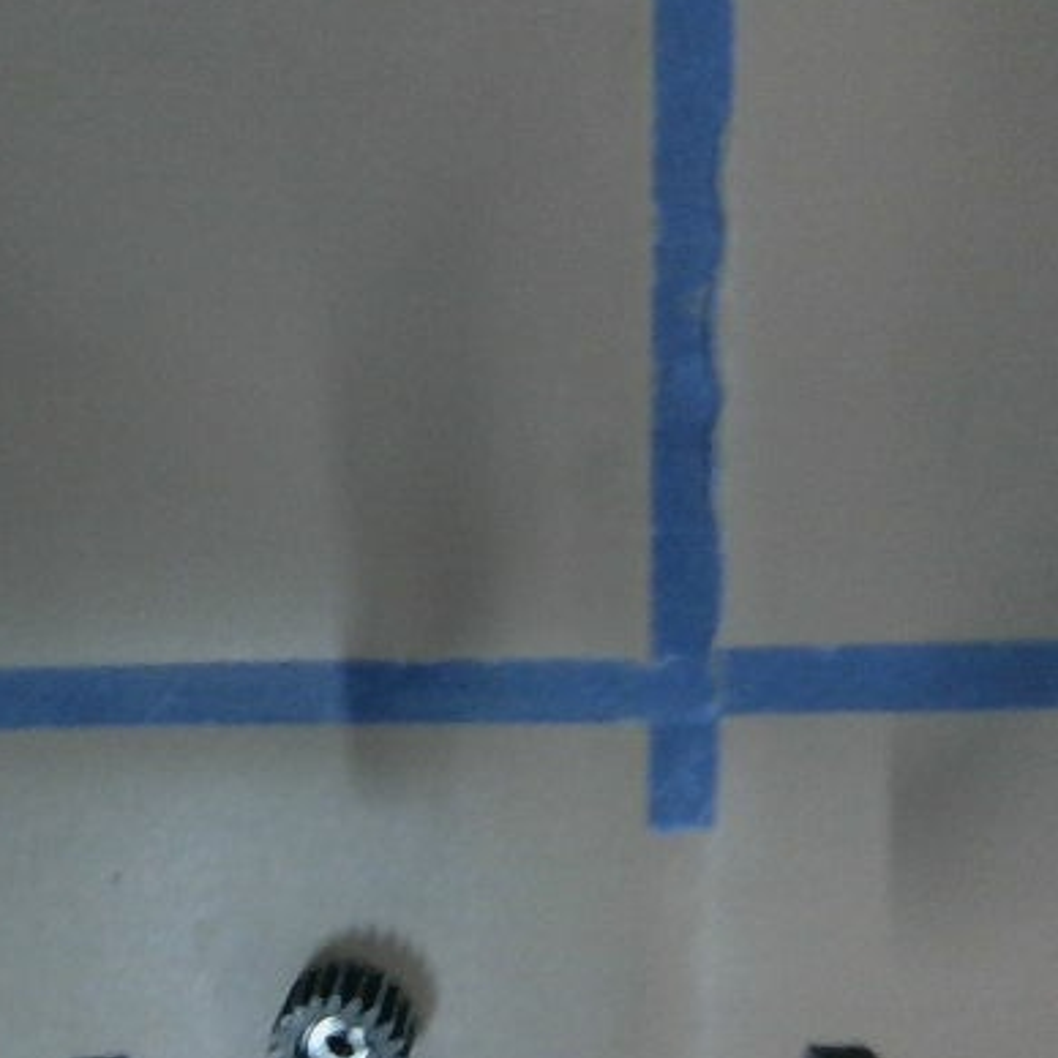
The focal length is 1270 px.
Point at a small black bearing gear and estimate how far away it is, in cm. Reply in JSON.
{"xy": [347, 1029], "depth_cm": 19.8}
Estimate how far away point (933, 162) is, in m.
0.160
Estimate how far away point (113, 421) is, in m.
0.185
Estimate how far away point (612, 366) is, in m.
0.172
